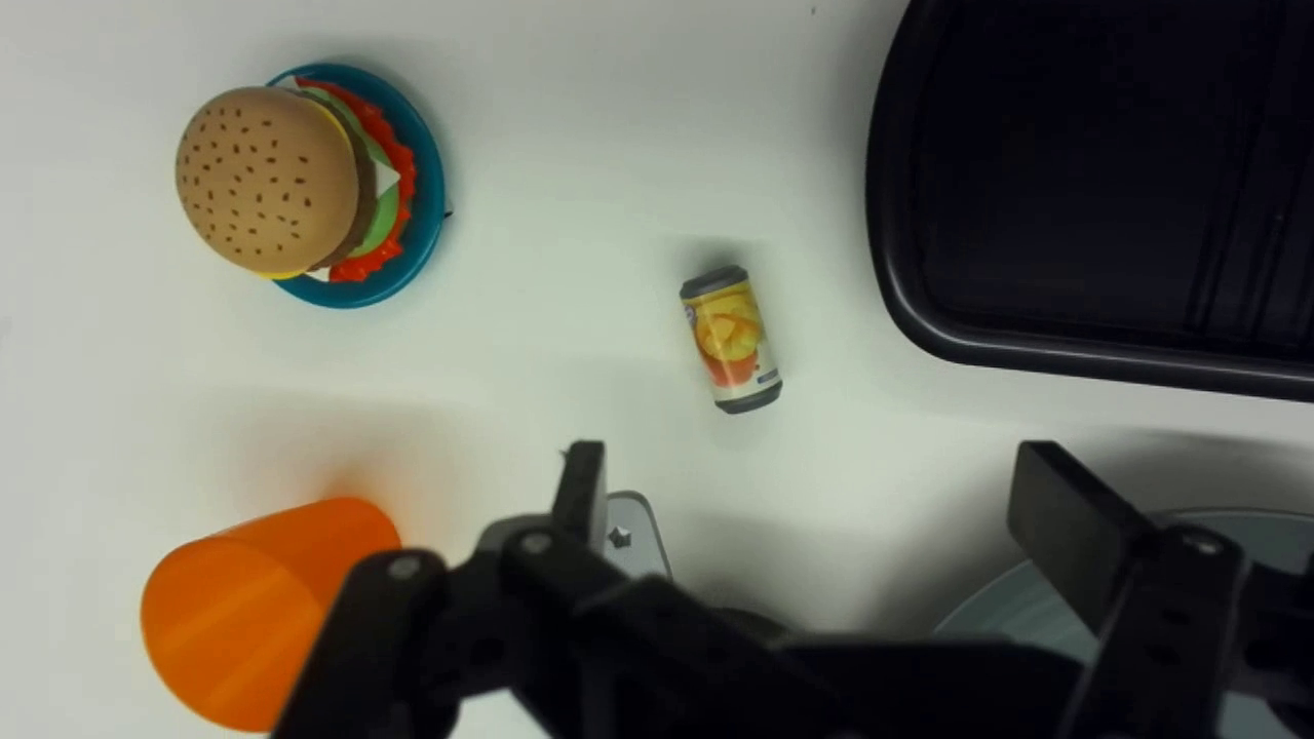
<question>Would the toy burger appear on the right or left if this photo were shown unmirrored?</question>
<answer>left</answer>
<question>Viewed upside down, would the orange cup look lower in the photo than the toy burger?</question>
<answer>no</answer>
